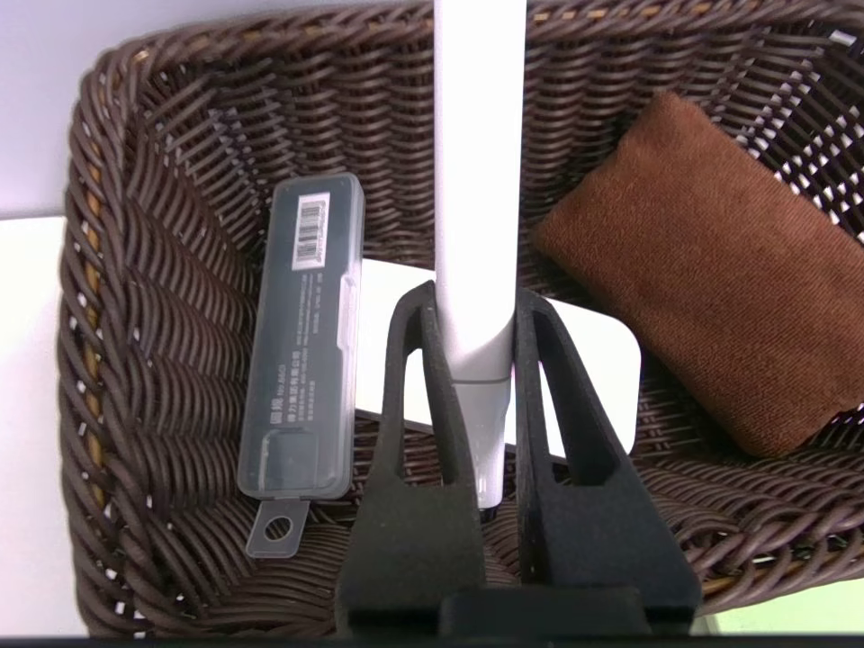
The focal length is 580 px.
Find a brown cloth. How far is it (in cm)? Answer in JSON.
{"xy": [750, 293], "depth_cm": 20.2}
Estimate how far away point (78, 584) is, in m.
0.13
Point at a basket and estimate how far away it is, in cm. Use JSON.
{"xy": [230, 106], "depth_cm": 20.5}
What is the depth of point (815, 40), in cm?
22.4
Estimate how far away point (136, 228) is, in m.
0.17
